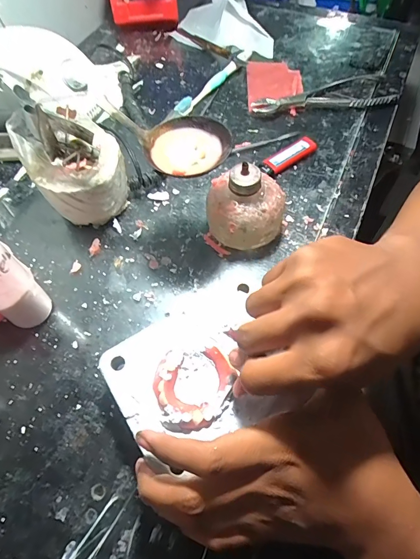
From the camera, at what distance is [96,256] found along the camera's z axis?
14.12 inches

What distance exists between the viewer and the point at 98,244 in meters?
0.363

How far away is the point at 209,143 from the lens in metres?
0.295

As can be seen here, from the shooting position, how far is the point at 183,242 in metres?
0.365

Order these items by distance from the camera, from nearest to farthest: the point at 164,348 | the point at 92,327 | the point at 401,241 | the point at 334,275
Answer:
the point at 334,275
the point at 401,241
the point at 164,348
the point at 92,327

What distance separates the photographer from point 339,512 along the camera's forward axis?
20.3cm

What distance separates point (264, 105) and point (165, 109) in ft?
0.435

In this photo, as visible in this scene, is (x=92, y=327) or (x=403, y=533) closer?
(x=403, y=533)

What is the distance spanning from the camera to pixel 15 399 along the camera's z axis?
0.291 m

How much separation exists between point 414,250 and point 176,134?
0.670 feet

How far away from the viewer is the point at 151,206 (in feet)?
1.280

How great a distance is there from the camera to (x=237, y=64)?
1.630 feet

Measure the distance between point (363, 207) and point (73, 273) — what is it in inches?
12.38

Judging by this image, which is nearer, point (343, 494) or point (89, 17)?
point (343, 494)

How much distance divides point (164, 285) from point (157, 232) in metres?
0.064

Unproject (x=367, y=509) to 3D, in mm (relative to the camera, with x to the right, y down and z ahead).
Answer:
(91, 133, 203)

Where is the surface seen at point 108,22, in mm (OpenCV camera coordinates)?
(-172, -438, 597)

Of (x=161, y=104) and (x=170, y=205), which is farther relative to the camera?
(x=161, y=104)

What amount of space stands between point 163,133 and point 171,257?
4.61 inches

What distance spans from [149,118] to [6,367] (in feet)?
1.126

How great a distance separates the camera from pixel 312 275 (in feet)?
0.631

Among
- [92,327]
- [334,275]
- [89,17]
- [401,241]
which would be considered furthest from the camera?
[89,17]

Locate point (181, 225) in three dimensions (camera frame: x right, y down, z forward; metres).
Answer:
(-0.031, -0.058, 0.376)
